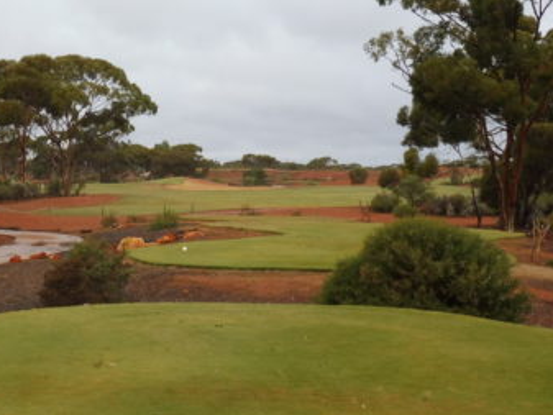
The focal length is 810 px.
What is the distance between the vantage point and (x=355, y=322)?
10323 mm

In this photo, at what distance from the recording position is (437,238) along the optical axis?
518 inches

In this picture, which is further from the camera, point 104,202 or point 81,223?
point 104,202

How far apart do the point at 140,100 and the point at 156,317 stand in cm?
6158

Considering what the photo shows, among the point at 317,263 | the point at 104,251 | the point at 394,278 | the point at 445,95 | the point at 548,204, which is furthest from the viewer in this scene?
the point at 548,204

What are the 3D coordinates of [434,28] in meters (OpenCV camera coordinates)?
(7.38, -8.42, 38.29)

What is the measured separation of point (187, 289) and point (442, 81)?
2169 cm

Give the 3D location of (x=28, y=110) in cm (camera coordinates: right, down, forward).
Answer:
(-2001, -781, 6366)

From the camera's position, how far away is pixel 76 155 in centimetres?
7624

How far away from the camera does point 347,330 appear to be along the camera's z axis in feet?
31.6

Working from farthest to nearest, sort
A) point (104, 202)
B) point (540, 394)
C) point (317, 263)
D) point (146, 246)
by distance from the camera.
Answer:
point (104, 202) → point (146, 246) → point (317, 263) → point (540, 394)

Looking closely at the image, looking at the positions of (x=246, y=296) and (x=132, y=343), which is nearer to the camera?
(x=132, y=343)

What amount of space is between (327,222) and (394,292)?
76.5ft

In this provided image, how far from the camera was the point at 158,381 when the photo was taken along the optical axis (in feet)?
23.7

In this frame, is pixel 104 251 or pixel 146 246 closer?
pixel 104 251

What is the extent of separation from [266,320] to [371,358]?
247 cm

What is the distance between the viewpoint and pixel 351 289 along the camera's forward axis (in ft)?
42.9

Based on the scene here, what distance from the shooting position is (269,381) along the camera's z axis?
7338 millimetres

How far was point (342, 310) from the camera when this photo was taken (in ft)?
37.8

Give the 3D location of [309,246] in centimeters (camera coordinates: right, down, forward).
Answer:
(97, 118, 2449)

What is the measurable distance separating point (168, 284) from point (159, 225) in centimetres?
1777

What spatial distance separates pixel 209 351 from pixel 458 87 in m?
29.0

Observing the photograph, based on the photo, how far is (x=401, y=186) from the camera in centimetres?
5110
